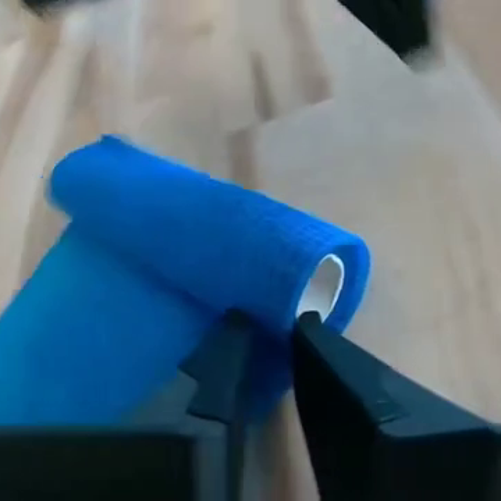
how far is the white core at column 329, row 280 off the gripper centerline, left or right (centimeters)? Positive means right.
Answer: 1.3
